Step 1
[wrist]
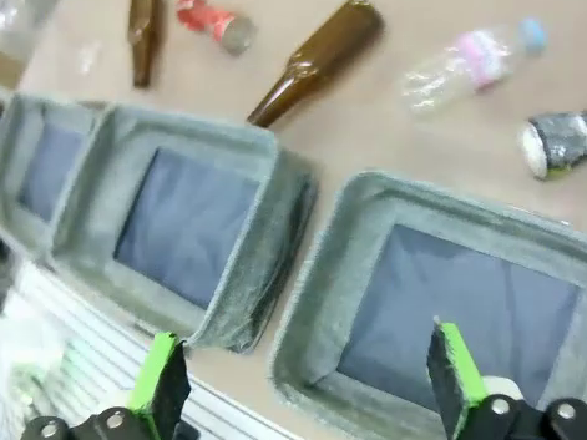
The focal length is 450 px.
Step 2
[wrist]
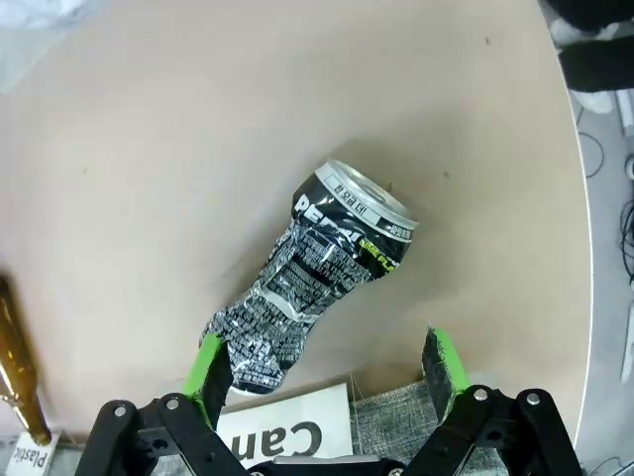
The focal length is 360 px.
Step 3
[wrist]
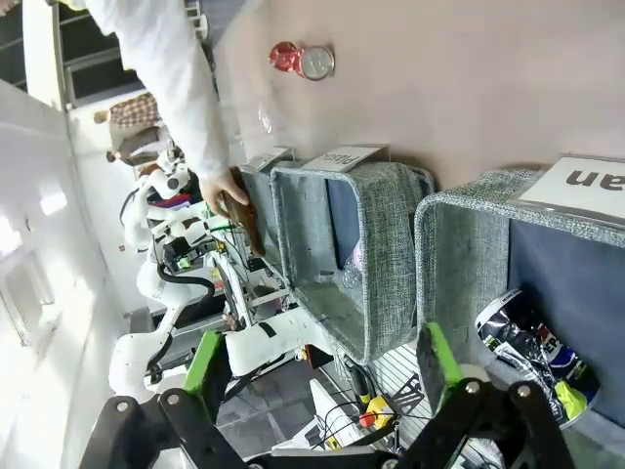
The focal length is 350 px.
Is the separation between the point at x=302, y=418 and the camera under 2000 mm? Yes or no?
No.
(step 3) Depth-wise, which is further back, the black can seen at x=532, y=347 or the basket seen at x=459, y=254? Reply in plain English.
The basket lies farther out.
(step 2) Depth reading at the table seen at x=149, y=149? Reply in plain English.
198 mm, roughly.
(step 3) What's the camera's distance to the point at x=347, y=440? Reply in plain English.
I'd estimate 1054 mm.
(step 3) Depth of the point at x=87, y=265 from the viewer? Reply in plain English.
The depth is 4034 mm.
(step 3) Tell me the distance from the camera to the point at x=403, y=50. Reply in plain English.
Its depth is about 331 mm.
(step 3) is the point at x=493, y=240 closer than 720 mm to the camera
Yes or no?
Yes.
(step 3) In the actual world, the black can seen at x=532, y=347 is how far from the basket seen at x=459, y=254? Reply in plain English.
Roughly 110 mm in a straight line.
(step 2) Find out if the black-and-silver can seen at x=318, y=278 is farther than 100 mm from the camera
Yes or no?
Yes.
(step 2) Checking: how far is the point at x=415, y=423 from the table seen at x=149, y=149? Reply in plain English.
Straight line: 239 mm.
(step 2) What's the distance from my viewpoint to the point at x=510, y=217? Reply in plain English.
Close to 197 mm.
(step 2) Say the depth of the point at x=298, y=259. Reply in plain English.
Approximately 170 mm.
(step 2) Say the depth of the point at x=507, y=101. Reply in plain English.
Depth: 176 mm.
